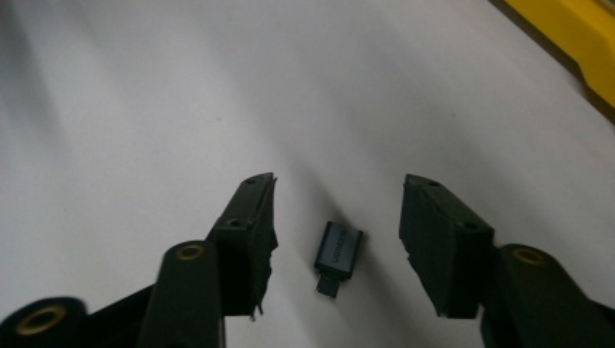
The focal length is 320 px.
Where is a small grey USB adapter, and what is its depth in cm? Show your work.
Location: (337, 254)
Edge pixels: (325, 294), (346, 226)
Apparent size = √((346 − 325)² + (294 − 226)²) = 71 px
Actual size ≈ 2.6 cm
Depth = focal length × actual size / apparent size = 320 × 2.6 / 71 = 11.7 cm
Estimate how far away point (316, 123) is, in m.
0.14
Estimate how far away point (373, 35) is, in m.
0.15
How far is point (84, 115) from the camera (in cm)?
16.0
